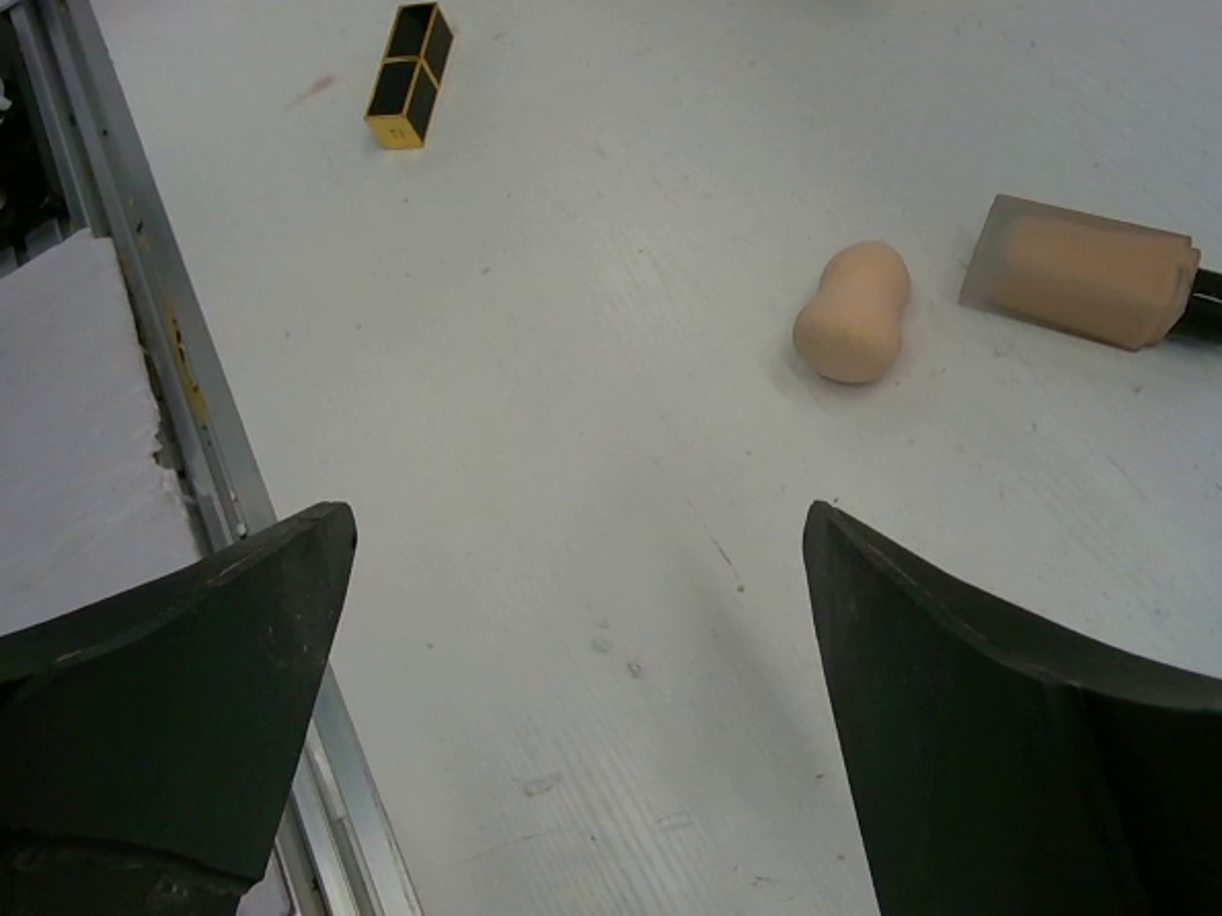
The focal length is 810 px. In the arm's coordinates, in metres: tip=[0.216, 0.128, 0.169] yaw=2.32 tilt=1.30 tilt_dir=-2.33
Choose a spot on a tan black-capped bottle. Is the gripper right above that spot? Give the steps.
Tan black-capped bottle: pixel (1091, 276)
Spot straight below the gripper: (684, 651)
Offset right in the image ≈ 0.149 m
Offset up in the image ≈ 0.116 m
Image right, in the arm's axes = (cos(yaw), sin(yaw)) = (cos(2.32), sin(2.32)) = (-0.681, 0.732)
Image up, in the arm's axes = (-sin(yaw), cos(yaw)) = (-0.732, -0.681)
Move = offset right × image right + offset up × image up = 0.149 × (-0.681, 0.732) + 0.116 × (-0.732, -0.681) = (-0.186, 0.030) m
Target = tip + move = (0.216, 0.128) + (-0.186, 0.030) = (0.030, 0.158) m
Distance to move = √((-0.186)² + 0.030²) = 0.188 m
Lined up (within 0.02 m)? 0.188 ≥ 0.02, so no
